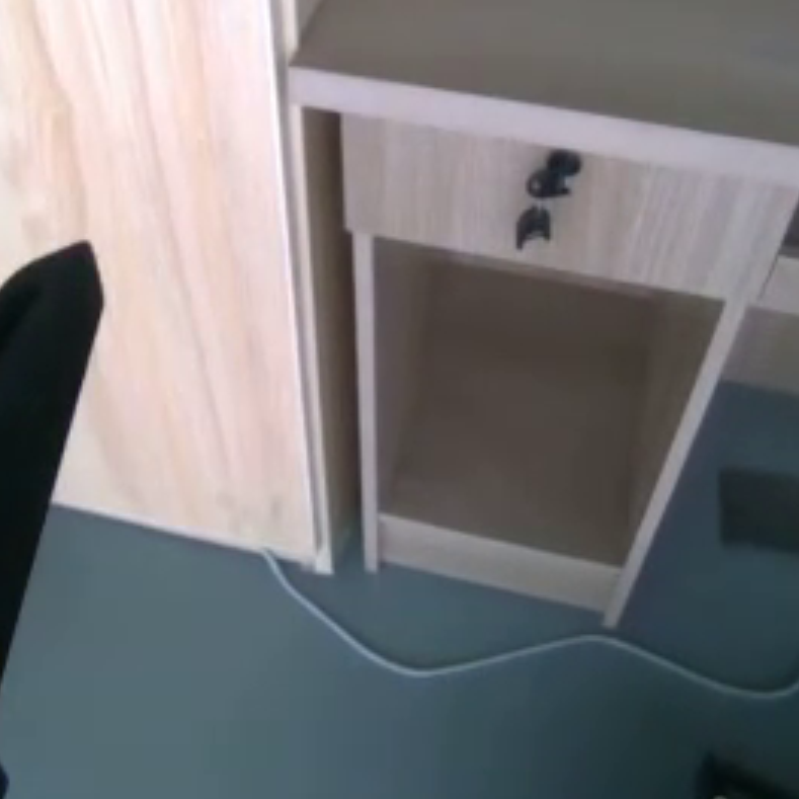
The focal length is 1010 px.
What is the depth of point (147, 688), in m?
0.99
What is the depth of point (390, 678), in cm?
100.3
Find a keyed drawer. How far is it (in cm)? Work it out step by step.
Pixel: (660, 229)
Opposite edges: (348, 174), (776, 247)
Size in the image = sqrt((776 - 348)^2 + (247 - 174)^2) = 434 px
Actual size: about 27.2 cm
Distance = focal length * actual size / size in the image = 1010 * 27.2 / 434 = 63.3 cm
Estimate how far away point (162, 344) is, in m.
0.81
